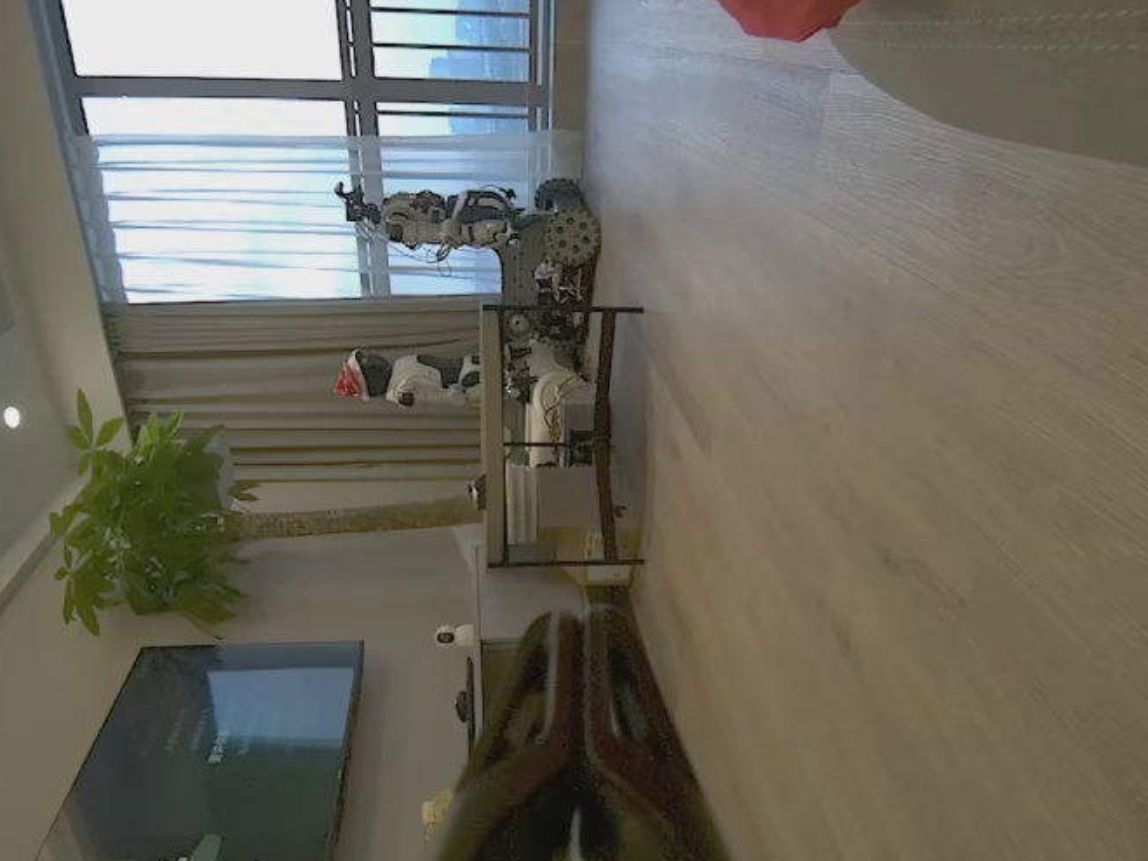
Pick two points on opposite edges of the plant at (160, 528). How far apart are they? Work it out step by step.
Actual size: about 66.7 cm
Opposite edges: (66, 507), (236, 546)
Size in the image = sqrt((236 - 66)^2 + (546 - 507)^2) = 174 px
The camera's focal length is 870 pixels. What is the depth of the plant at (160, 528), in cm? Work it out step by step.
Distance = focal length * actual size / size in the image = 870 * 66.7 / 174 = 333.5 cm
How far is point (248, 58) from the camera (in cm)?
350.2
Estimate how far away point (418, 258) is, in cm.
380.7
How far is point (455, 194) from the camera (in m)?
3.387
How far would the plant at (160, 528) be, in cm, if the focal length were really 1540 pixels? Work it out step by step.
Distance = focal length * actual size / size in the image = 1540 * 66.7 / 174 = 590.3 cm
